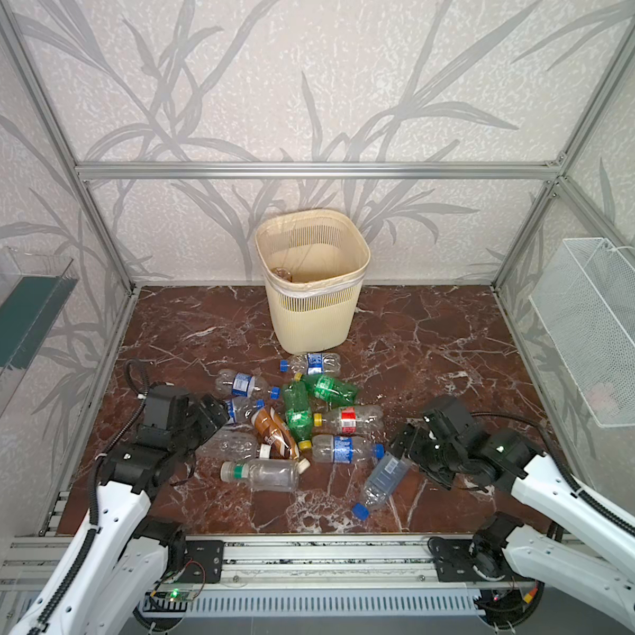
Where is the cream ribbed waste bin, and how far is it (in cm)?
(315, 263), 110.5 cm
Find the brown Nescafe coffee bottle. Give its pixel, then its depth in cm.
(269, 419), 88.3 cm
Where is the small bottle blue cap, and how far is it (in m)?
(307, 363), 1.009 m
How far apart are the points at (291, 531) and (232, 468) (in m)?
0.174
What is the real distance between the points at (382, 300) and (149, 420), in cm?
81.1
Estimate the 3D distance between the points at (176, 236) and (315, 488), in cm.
78.8
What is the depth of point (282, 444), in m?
0.862
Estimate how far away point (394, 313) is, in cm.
117.4
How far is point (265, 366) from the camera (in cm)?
105.0
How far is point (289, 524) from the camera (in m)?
0.799
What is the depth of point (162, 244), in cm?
116.8
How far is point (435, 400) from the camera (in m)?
0.662
